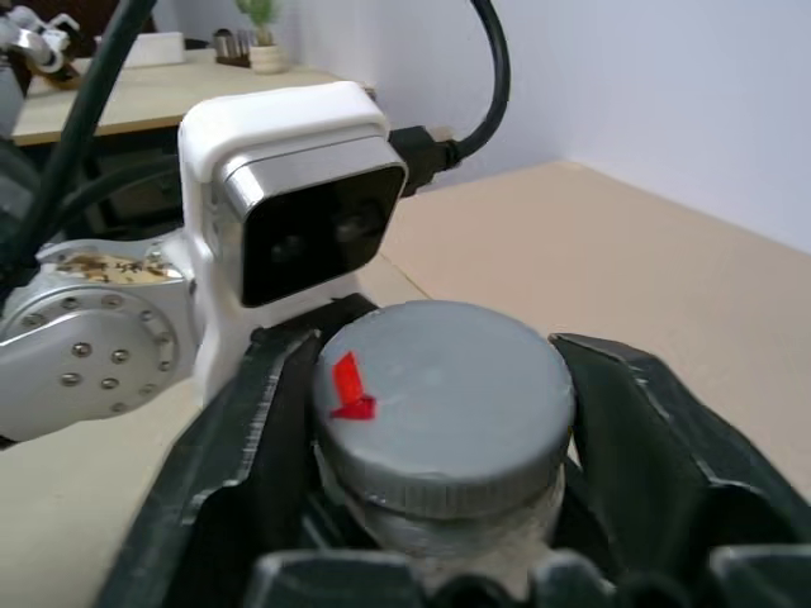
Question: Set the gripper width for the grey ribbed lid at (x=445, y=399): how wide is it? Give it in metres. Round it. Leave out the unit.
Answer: 0.04

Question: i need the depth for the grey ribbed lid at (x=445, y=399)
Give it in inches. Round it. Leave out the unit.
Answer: 3

